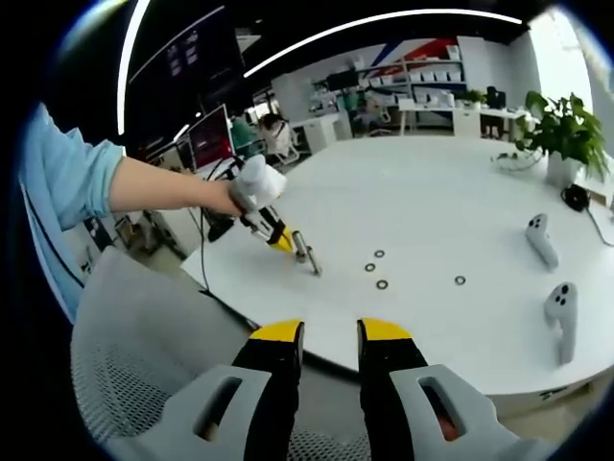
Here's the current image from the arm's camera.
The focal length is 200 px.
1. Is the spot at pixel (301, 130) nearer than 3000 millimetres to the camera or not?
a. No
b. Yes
a
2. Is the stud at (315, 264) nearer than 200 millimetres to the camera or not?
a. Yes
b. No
b
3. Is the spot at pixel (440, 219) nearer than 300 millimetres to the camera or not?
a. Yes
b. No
b
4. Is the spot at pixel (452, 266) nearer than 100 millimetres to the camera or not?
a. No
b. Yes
a
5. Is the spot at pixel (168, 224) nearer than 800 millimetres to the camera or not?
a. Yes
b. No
b
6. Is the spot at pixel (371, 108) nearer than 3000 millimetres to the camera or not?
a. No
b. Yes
a
